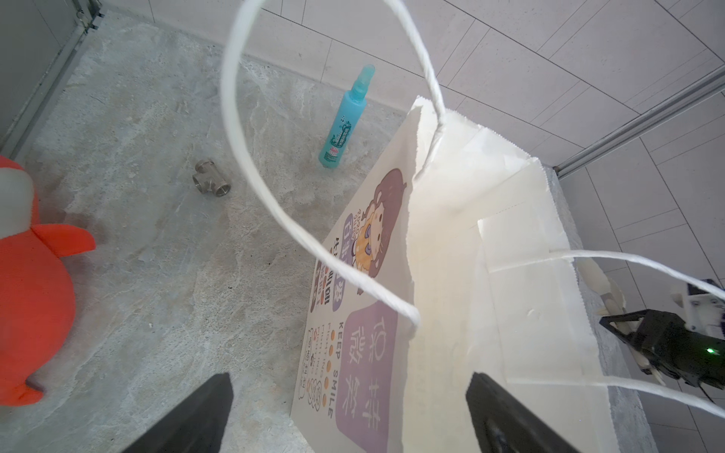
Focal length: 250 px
- If the end effector should aim straight at the blue bottle, what in-plane move is needed in cm? Answer in JSON. Count right and up as positive.
- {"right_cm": 0.8, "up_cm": 8.8}
- Please find the distance between the small metal fitting and the gripper's fingertips. Give it in cm. Answer in JSON.
- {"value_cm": 34.3}
- how far forward along the approach axis is the blue bottle relative to the finger tips
Give it in cm. Answer in JSON.
- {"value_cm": 33.0}
